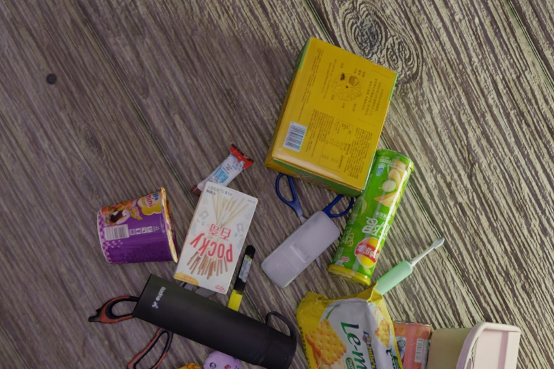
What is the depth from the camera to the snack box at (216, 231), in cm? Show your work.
Opposite edges: (231, 188), (198, 286)
Real span across the line of sight ≈ 15.8 cm
Span in pixels = √((231 − 198)² + (286 − 188)²) = 103 px
Focal length ≈ 630 px
Depth = focal length × real span ÷ span in pixels = 630 × 15.8 ÷ 103 = 96.6 cm
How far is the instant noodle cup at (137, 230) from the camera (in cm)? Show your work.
Opposite edges: (97, 225), (173, 226)
Real span across the line of sight ≈ 11.1 cm
Span in pixels = √((173 − 97)² + (226 − 225)²) = 76 px
Depth = focal length × real span ÷ span in pixels = 630 × 11.1 ÷ 76 = 92.0 cm
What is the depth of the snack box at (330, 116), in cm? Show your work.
Opposite edges: (352, 52), (309, 182)
Real span across the line of sight ≈ 21.7 cm
Span in pixels = √((352 − 309)² + (182 − 52)²) = 137 px
Depth = focal length × real span ÷ span in pixels = 630 × 21.7 ÷ 137 = 99.8 cm
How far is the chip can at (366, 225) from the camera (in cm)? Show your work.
Opposite edges: (397, 152), (347, 279)
Real span across the line of sight ≈ 22.0 cm
Span in pixels = √((397 − 347)² + (279 − 152)²) = 136 px
Depth = focal length × real span ÷ span in pixels = 630 × 22.0 ÷ 136 = 101.9 cm
